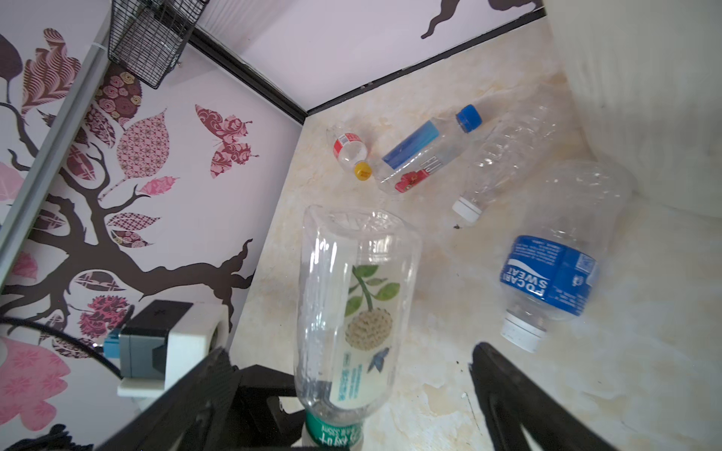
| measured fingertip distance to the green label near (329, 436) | 9.0 cm. |
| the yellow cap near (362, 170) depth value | 45.8 cm. |
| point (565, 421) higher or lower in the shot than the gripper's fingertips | Lower. |
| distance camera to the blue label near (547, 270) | 21.1 cm. |
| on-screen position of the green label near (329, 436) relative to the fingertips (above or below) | Below. |
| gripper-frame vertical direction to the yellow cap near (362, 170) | Down. |
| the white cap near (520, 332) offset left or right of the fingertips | 14.9 cm to the right. |
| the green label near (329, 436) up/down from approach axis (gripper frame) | 8.8 cm down. |
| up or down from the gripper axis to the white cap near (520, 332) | Down. |
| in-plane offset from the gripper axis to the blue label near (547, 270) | 16.2 cm to the right and 4.3 cm down. |
